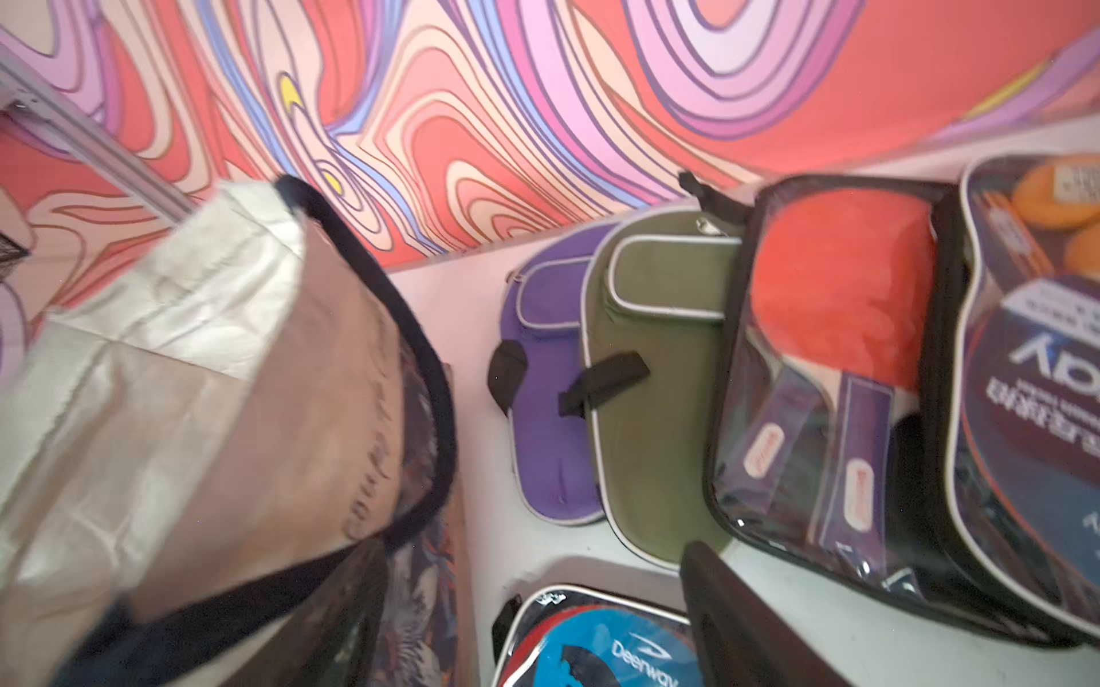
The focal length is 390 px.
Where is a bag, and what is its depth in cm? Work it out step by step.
Location: (536, 356)
Opposite edges: (542, 518), (552, 244)
Size in the image = sqrt((552 - 542)^2 + (518 - 244)^2) = 274 px
Real size: about 26.5 cm
Distance = focal length * real size / size in the image = 390 * 26.5 / 274 = 37.7 cm
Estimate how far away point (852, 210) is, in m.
0.287
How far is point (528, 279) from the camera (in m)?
0.415
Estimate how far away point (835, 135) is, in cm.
37.0
